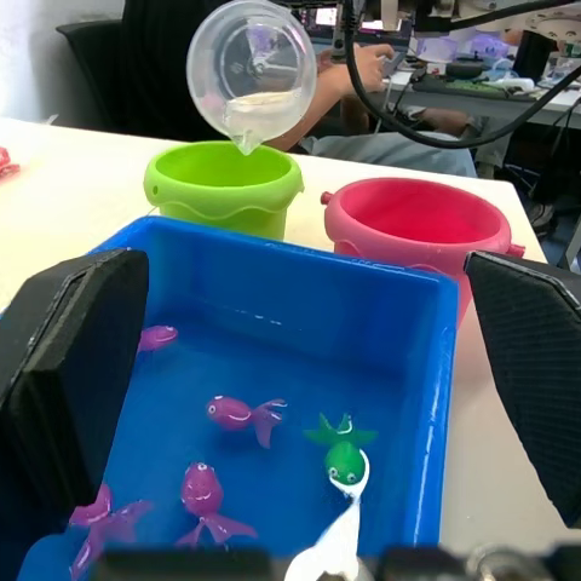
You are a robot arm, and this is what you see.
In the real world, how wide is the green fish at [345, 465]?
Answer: 0.7 inches
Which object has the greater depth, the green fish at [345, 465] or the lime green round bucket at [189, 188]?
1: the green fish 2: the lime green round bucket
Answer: 2
